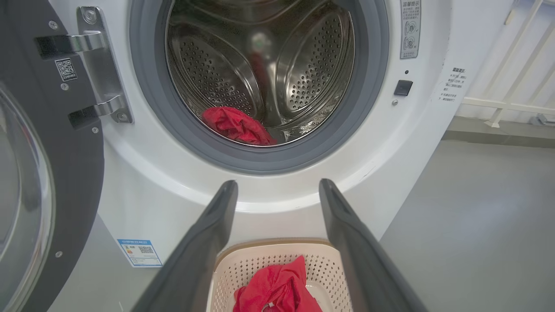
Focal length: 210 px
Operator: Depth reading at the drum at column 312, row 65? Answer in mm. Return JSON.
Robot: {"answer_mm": 624}
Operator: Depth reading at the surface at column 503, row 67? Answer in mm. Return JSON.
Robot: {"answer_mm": 1239}
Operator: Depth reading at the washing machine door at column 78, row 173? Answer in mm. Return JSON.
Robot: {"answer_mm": 243}
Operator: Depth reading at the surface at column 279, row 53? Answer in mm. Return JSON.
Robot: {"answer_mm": 599}
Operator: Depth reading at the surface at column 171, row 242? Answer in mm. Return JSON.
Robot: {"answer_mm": 457}
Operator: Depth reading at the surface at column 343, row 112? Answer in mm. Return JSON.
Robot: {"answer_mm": 349}
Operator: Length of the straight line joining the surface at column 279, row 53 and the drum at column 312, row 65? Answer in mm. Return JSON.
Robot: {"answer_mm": 105}
